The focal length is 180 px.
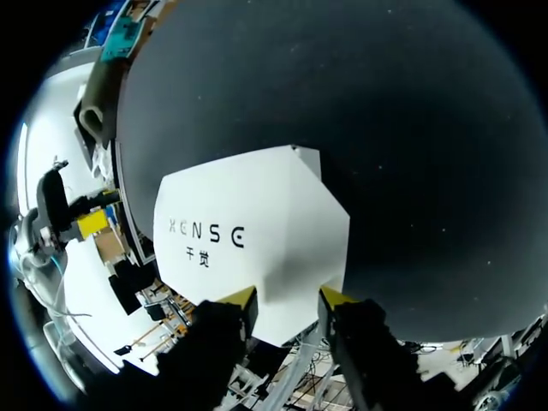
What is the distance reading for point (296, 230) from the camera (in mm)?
118

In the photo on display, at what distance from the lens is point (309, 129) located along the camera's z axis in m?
0.132

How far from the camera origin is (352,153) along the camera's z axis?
122 mm

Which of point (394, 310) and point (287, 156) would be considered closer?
point (287, 156)

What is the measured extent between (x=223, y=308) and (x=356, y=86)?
16.9cm

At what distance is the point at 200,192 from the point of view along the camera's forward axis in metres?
0.160

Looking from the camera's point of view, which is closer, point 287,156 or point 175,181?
point 287,156

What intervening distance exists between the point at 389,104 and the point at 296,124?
77mm

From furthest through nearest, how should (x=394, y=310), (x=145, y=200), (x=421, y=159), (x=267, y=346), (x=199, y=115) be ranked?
(x=267, y=346)
(x=145, y=200)
(x=199, y=115)
(x=394, y=310)
(x=421, y=159)

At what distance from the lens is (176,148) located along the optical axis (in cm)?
22.8

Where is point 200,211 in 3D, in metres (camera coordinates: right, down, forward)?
(-0.082, -0.006, 0.159)

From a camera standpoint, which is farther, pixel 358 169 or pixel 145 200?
pixel 145 200

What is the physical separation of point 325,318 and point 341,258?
1.83 inches

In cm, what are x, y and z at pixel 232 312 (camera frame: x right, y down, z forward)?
(-2.6, 4.6, 7.7)

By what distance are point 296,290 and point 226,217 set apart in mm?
79

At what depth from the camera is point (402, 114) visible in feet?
0.302

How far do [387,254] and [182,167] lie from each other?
0.282 meters

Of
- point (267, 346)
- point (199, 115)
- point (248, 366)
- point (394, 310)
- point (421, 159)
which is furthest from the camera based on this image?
point (267, 346)

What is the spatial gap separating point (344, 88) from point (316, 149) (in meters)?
0.057

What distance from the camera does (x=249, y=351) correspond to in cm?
106.5

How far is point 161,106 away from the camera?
0.224m

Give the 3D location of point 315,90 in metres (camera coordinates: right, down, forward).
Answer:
(0.024, -0.103, 0.116)

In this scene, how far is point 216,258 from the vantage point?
14.8 cm
